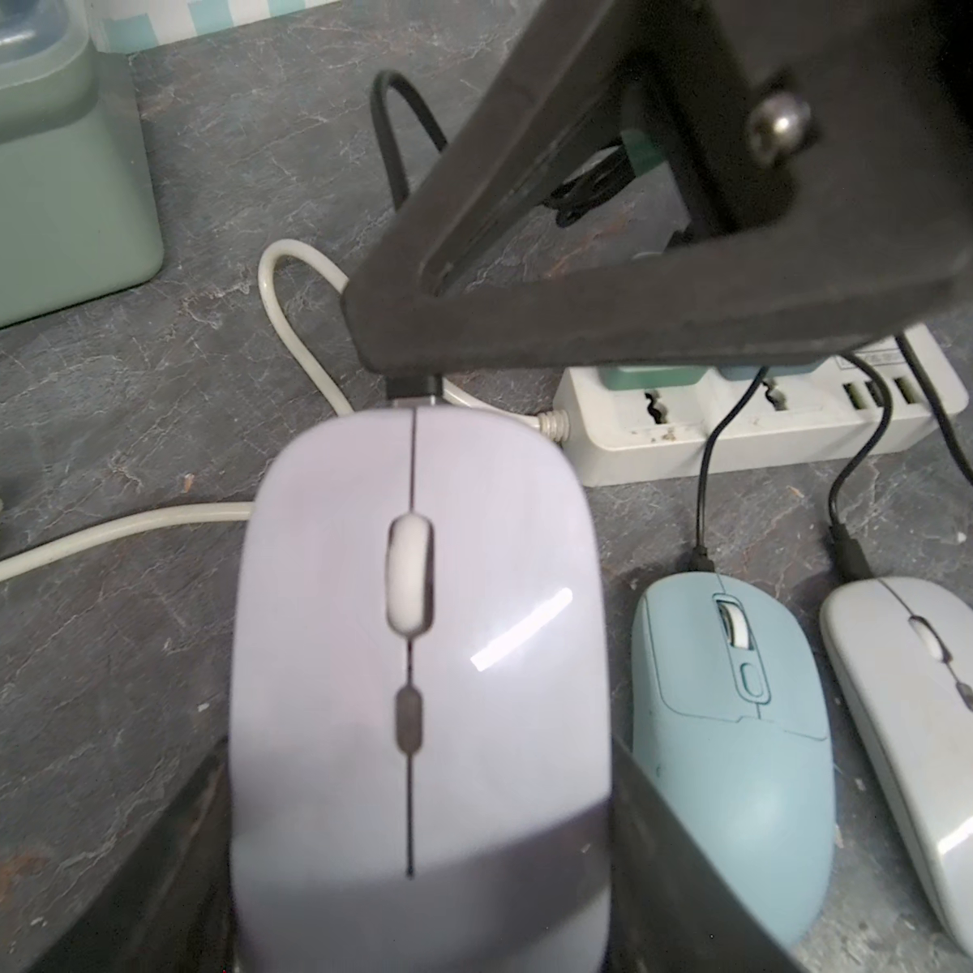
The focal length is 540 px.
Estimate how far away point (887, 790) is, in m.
0.181
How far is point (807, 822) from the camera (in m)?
0.157
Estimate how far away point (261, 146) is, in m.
0.337
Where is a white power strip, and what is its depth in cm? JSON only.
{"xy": [637, 434], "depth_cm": 21.5}
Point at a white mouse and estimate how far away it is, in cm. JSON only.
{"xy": [421, 775], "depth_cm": 7.4}
